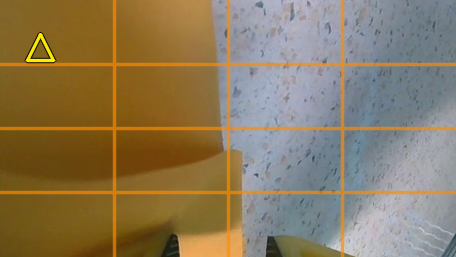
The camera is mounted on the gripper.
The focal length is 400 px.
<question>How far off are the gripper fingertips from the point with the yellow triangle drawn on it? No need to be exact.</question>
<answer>61 mm</answer>
